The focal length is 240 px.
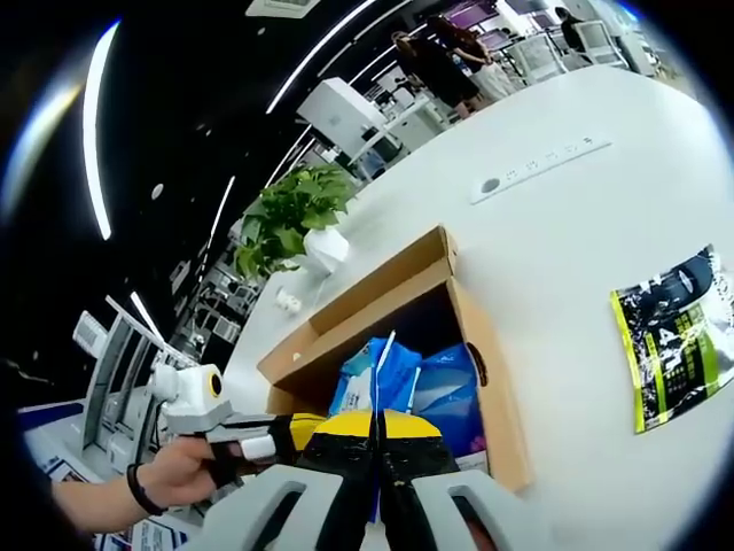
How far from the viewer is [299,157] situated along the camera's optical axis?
517.3 centimetres

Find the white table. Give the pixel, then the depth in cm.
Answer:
(574, 264), 18.3 cm

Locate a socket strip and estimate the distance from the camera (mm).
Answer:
[539,167], 285 mm

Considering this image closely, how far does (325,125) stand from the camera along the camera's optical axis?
169.38 inches

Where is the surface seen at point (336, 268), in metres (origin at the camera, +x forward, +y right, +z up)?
(0.670, -0.114, 0.078)

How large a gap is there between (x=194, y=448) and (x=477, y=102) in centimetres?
298.1

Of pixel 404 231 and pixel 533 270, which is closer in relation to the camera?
pixel 533 270

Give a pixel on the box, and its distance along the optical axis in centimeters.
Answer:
[379,287], 38.0 centimeters

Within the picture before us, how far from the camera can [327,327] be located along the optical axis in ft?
1.440

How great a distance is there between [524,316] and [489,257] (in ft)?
0.337

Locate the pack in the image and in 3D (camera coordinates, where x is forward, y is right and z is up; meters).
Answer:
(442,385), at (0.162, 0.046, -0.064)

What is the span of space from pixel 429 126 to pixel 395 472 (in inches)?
128.01

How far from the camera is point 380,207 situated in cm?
72.0

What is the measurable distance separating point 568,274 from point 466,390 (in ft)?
0.518

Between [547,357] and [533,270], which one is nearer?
[547,357]

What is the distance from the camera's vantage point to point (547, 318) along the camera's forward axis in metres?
0.183

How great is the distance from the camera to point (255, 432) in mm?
180

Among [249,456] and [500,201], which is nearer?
[249,456]

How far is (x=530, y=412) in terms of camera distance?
15.1 cm

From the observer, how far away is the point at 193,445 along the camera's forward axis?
6.00 inches

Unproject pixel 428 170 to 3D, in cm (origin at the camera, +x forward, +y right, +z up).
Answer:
(61.2, 14.4, 35.6)
